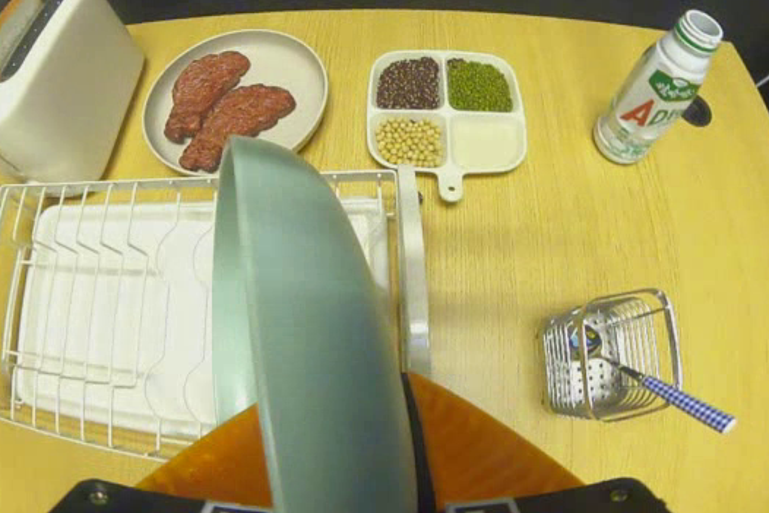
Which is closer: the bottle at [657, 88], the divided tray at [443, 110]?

bottle

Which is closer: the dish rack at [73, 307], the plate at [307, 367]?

plate

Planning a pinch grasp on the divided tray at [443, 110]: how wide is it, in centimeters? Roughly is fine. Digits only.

16

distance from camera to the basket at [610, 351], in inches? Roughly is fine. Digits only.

13

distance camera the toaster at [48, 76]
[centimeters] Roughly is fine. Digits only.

34

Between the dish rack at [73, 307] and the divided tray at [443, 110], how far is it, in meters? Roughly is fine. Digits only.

0.42

